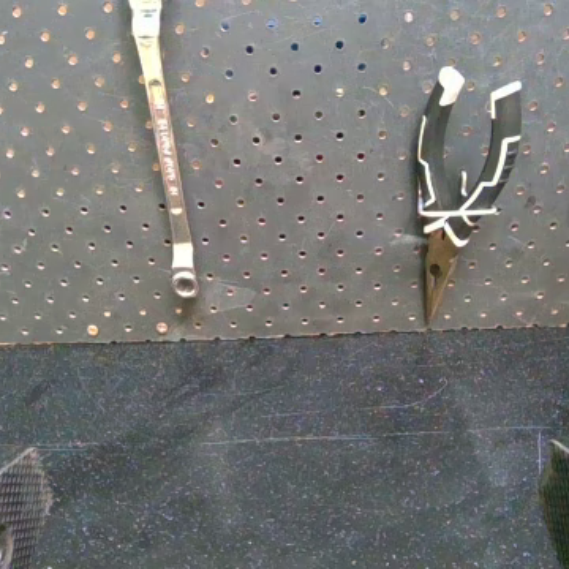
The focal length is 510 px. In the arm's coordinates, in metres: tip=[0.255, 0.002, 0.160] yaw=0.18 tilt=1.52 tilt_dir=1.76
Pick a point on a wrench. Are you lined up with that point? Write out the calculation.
Wrench: at (165, 150)
Where the gripper would land if it went straight down: below the image
Gap right in the image ≈ -0.085 m
Gap up in the image ≈ 0.235 m
Image right, in the arm's axes = (cos(yaw), sin(yaw)) = (cos(0.18), sin(0.18)) = (0.984, 0.179)
Image up, in the arm's axes = (-sin(yaw), cos(yaw)) = (-0.179, 0.984)
Move = gap right × image right + gap up × image up = -0.085 × (0.984, 0.179) + 0.235 × (-0.179, 0.984) = (-0.126, 0.216) m
Goal = tip + move = (0.255, 0.002) + (-0.126, 0.216) = (0.129, 0.218) m
Distance to move = √((-0.126)² + 0.216²) = 0.250 m
Lined up (within 0.02 m)? 0.250 ≥ 0.02, so no
